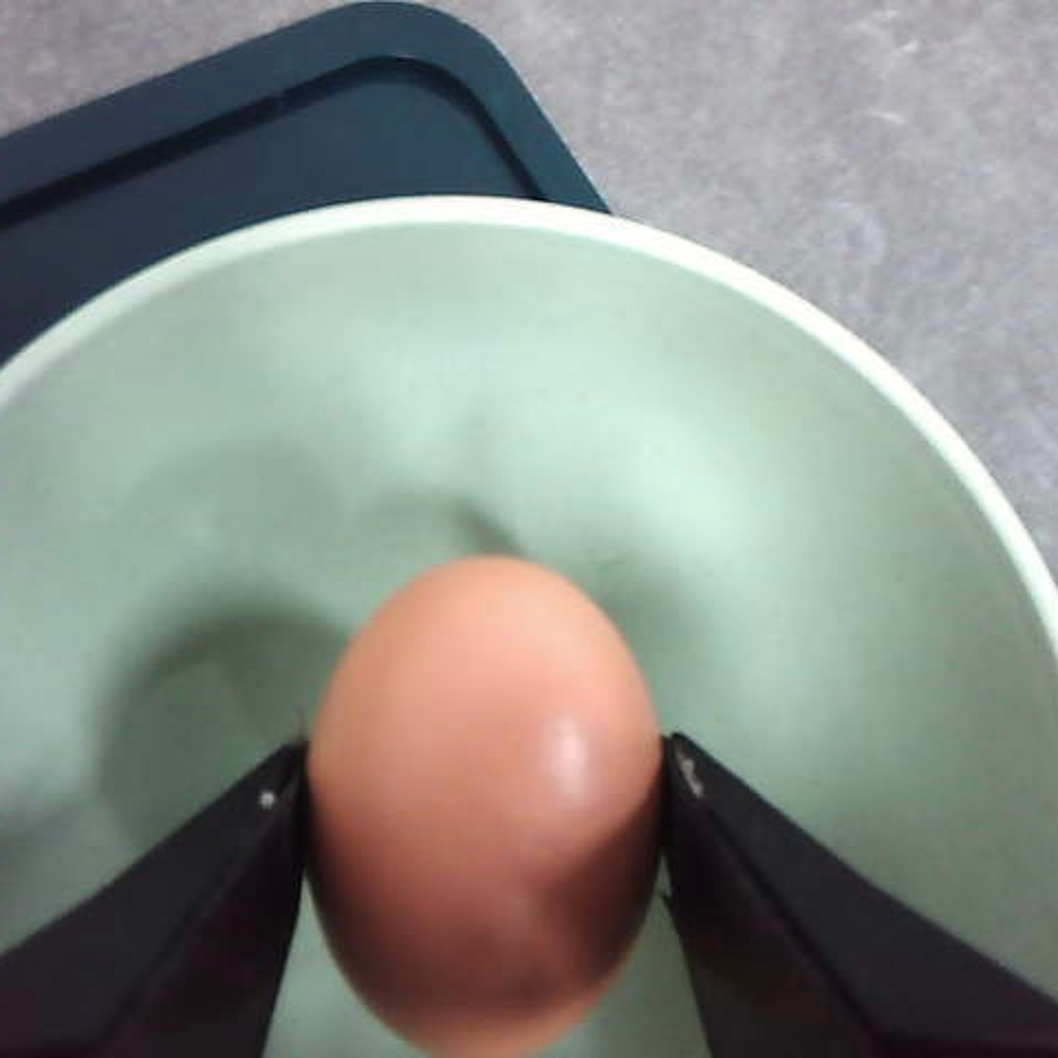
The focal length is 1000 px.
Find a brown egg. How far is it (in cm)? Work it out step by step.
Position in the image: (490, 750)
Opposite edges: (314, 807), (660, 807)
Apparent span = 660 - 314 = 346 px
True span: about 4.0 cm
Distance from the camera = focal length * true span / apparent span = 1000 * 4.0 / 346 = 11.6 cm
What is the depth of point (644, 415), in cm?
14.2
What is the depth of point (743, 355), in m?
0.13
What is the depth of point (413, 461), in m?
0.15
